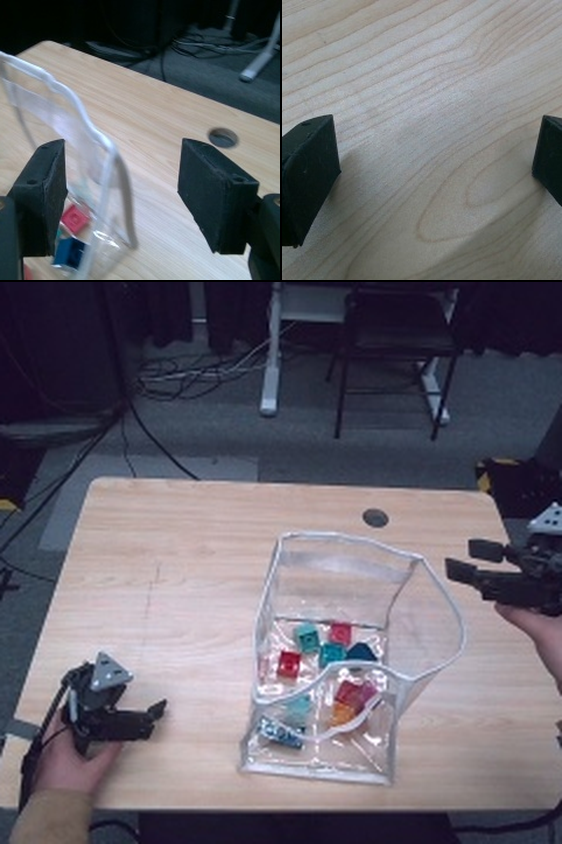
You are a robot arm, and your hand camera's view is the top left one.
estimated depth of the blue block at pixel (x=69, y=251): 0.284 m
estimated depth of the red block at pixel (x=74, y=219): 0.326 m
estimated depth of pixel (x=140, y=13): 1.610 m
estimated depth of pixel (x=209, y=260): 0.316 m
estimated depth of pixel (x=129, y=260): 0.308 m
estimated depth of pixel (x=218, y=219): 0.079 m
